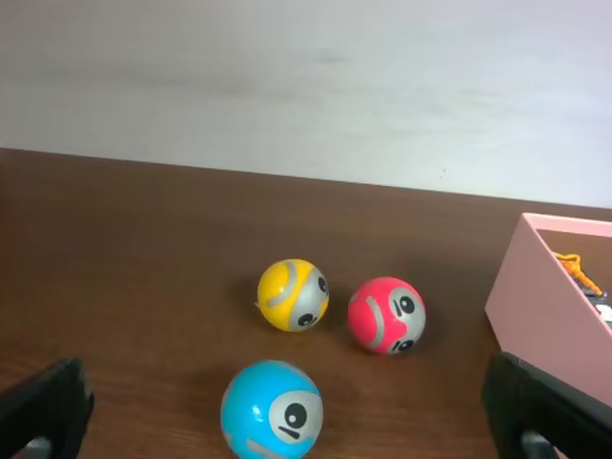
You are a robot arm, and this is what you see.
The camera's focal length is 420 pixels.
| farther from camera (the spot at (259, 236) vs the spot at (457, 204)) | the spot at (457, 204) |
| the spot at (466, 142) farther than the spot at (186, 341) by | 269 mm |
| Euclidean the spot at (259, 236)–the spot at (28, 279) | 237 mm |
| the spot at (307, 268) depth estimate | 334 mm |
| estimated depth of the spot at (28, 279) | 385 mm |
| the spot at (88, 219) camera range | 491 mm |
